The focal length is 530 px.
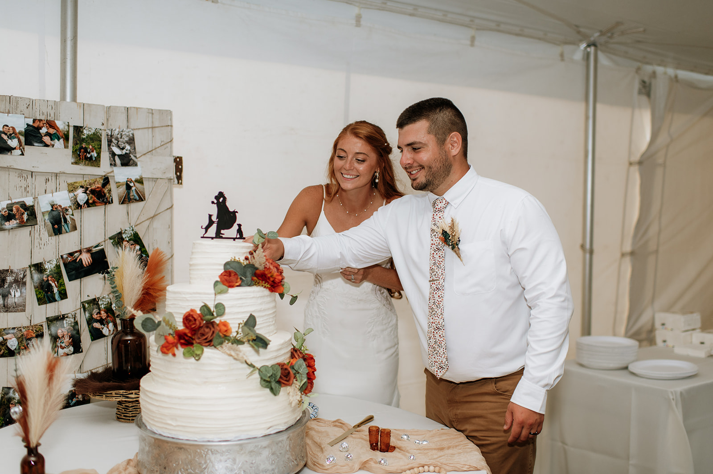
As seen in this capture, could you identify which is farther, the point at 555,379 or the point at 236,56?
the point at 236,56

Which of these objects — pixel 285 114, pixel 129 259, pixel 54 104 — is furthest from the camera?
pixel 285 114

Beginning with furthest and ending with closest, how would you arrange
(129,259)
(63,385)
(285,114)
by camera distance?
(285,114) > (129,259) > (63,385)

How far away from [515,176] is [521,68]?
2.93 feet

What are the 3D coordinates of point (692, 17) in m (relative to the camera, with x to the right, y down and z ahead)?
(2.59, -1.69, 4.08)

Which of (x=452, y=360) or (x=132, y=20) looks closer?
(x=452, y=360)

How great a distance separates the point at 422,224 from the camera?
2.36 m

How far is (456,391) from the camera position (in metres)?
2.28

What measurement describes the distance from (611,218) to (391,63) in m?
2.55

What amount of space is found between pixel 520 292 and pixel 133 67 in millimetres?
2598

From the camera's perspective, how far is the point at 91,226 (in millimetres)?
3143

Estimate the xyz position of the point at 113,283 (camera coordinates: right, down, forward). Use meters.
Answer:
(-0.92, 0.18, 2.02)

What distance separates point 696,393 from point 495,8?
2851 millimetres

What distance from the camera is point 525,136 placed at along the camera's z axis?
4484mm

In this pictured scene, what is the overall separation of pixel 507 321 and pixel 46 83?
281 centimetres

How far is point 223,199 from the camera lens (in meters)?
3.47

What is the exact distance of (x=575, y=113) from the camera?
4695mm

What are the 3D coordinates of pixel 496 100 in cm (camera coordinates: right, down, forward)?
(114, -111, 433)

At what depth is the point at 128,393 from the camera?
196cm

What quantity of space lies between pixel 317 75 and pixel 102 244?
179 centimetres

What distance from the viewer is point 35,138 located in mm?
2969

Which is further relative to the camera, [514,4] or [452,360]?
[514,4]

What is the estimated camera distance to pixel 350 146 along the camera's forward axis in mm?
2826
